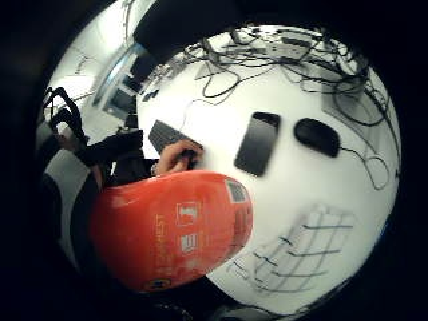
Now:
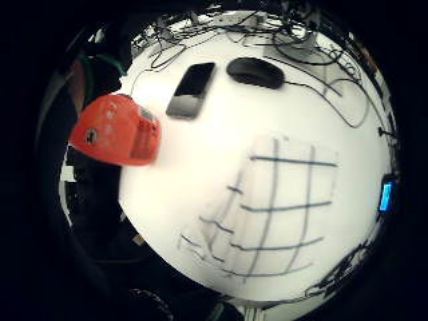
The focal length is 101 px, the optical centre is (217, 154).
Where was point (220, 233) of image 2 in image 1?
[266, 264]
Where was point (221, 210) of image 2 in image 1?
[271, 251]
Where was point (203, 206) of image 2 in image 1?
[259, 246]
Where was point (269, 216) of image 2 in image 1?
[302, 258]
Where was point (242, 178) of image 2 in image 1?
[293, 232]
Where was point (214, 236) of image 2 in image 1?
[261, 265]
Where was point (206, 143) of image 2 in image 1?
[270, 202]
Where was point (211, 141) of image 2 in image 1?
[275, 200]
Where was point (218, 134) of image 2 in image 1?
[281, 196]
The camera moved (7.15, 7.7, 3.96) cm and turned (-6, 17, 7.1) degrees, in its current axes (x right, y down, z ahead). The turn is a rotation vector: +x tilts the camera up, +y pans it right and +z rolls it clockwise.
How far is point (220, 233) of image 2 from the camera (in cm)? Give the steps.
Same point in image 1: (266, 264)
Lens distortion: too large to triangulate
Estimated depth ≈ 12.3 cm
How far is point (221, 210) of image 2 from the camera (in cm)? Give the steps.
Same point in image 1: (271, 251)
Lens distortion: too large to triangulate
Estimated depth ≈ 13.0 cm
